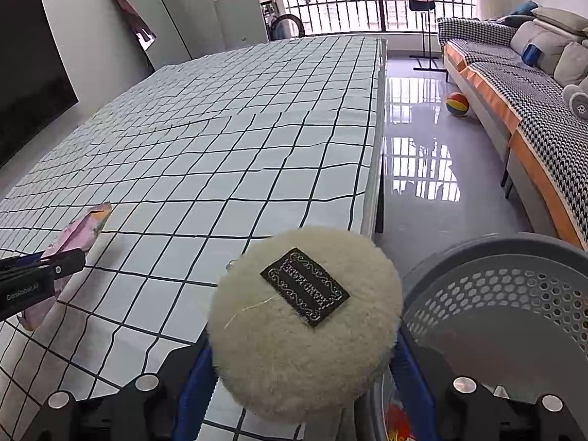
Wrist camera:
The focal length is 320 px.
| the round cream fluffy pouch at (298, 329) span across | 6 cm |
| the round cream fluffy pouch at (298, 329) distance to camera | 9 cm |
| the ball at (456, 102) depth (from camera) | 182 cm |
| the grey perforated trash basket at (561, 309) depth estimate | 24 cm |
